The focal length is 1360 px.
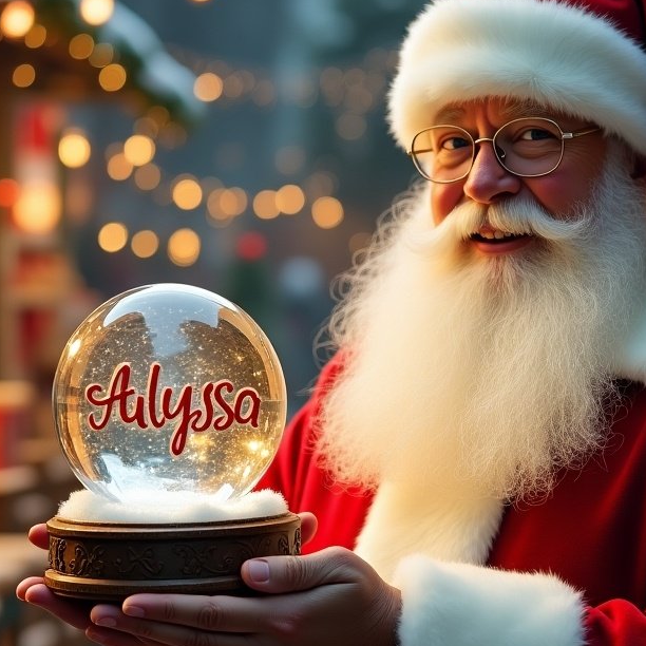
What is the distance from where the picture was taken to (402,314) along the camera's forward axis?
1.96 meters

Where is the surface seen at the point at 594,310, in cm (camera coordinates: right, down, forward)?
(34, -2, 171)

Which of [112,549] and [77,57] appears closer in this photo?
[112,549]

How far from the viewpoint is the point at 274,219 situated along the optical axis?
11976 millimetres

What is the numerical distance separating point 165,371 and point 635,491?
1.79 ft

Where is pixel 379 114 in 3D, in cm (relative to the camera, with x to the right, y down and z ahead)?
(50, -185, 1220)

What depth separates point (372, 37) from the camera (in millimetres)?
12822

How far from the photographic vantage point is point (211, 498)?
4.83 feet

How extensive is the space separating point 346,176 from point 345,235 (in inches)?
21.4

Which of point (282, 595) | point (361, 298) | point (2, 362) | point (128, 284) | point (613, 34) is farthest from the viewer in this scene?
point (128, 284)

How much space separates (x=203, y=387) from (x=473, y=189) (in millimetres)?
459

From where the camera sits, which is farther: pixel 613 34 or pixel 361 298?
pixel 361 298

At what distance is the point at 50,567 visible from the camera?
145cm

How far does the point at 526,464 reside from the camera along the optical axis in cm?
163

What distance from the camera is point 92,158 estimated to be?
1161 cm

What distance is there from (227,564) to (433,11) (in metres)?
0.92

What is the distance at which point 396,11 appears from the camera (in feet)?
42.3

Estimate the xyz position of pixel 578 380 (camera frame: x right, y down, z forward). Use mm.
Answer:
(315, 71, 1666)

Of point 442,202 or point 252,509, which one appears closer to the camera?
point 252,509

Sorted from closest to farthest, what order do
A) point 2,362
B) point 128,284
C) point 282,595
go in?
point 282,595 → point 2,362 → point 128,284

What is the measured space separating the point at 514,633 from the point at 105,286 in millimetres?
10293

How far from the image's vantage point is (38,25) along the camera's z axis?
21.5 feet

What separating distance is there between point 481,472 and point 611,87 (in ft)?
1.70
